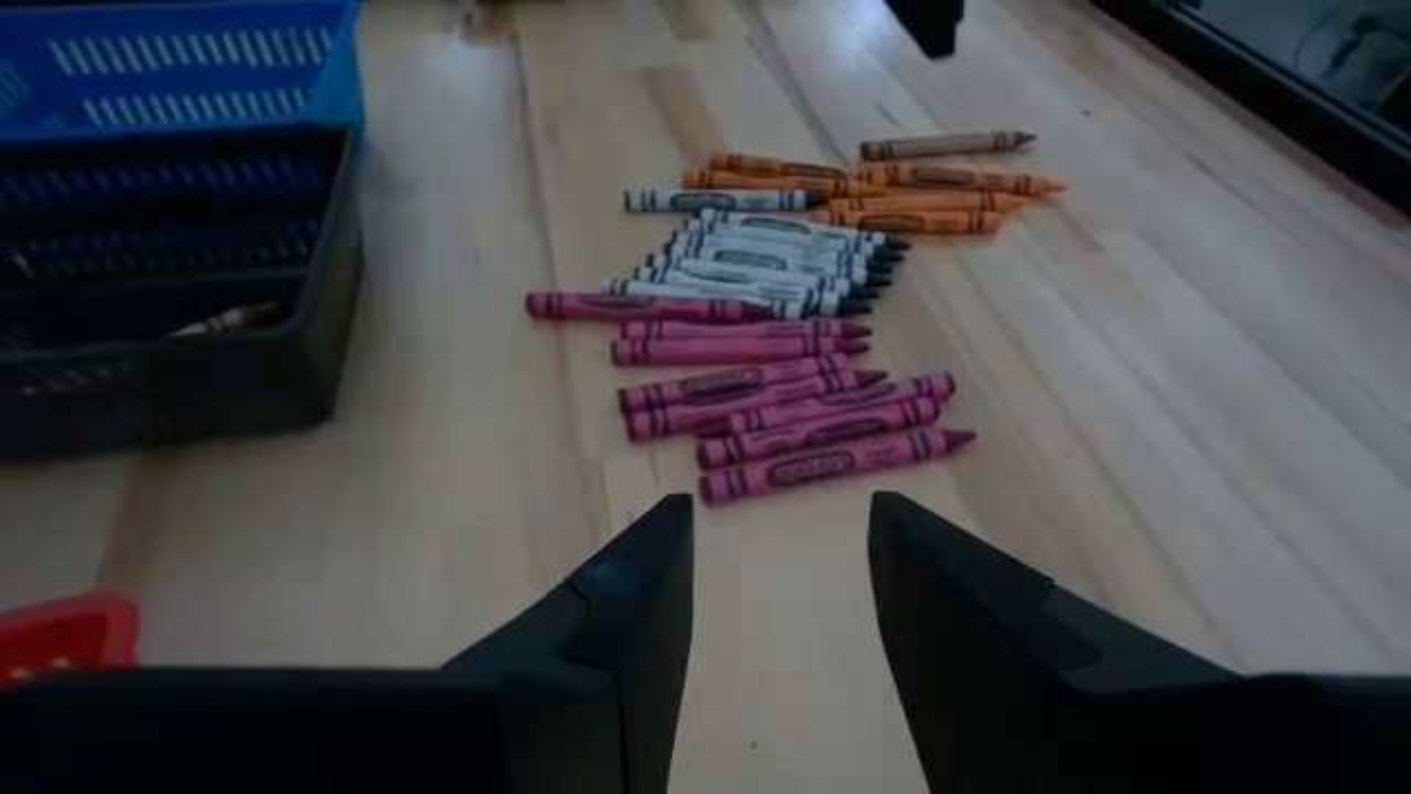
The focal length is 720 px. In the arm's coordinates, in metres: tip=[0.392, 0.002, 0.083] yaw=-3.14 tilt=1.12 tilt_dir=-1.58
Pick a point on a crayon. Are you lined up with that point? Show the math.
Crayon: at (865, 422)
Where the gripper would land if it went straight down: (746, 727)
Offset right in the image ≈ 0.039 m
Offset up in the image ≈ 0.092 m
Image right, in the arm's axes = (cos(yaw), sin(yaw)) = (cos(-3.14), sin(-3.14)) = (-1.000, -0.002)
Image up, in the arm's axes = (-sin(yaw), cos(yaw)) = (0.002, -1.000)
Move = offset right × image right + offset up × image up = 0.039 × (-1.000, -0.002) + 0.092 × (0.002, -1.000) = (-0.039, -0.092) m
Goal = tip + move = (0.392, 0.002) + (-0.039, -0.092) = (0.353, -0.090) m
Length of the move = √((-0.039)² + (-0.092)²) = 0.100 m
Lined up (within 0.02 m)? 0.100 ≥ 0.02, so no
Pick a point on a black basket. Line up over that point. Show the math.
Black basket: at (168, 230)
Where the gripper would land if it went straight down: (746, 727)
Offset right in the image ≈ -0.213 m
Offset up in the image ≈ 0.163 m
Image right, in the arm's axes = (cos(yaw), sin(yaw)) = (cos(-3.14), sin(-3.14)) = (-1.000, -0.002)
Image up, in the arm's axes = (-sin(yaw), cos(yaw)) = (0.002, -1.000)
Move = offset right × image right + offset up × image up = -0.213 × (-1.000, -0.002) + 0.163 × (0.002, -1.000) = (0.213, -0.163) m
Goal = tip + move = (0.392, 0.002) + (0.213, -0.163) = (0.605, -0.161) m
Length of the move = √(0.213² + (-0.163)²) = 0.268 m
Lined up before moving (within 0.02 m)? 0.268 ≥ 0.02, so no
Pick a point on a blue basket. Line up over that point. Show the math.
Blue basket: at (115, 69)
Where the gripper would land if it went straight down: (746, 727)
Offset right in the image ≈ -0.281 m
Offset up in the image ≈ 0.264 m
Image right, in the arm's axes = (cos(yaw), sin(yaw)) = (cos(-3.14), sin(-3.14)) = (-1.000, -0.002)
Image up, in the arm's axes = (-sin(yaw), cos(yaw)) = (0.002, -1.000)
Move = offset right × image right + offset up × image up = -0.281 × (-1.000, -0.002) + 0.264 × (0.002, -1.000) = (0.282, -0.263) m
Goal = tip + move = (0.392, 0.002) + (0.282, -0.263) = (0.674, -0.261) m
Length of the move = √(0.282² + (-0.263)²) = 0.386 m
Lined up before moving (within 0.02 m)? 0.386 ≥ 0.02, so no
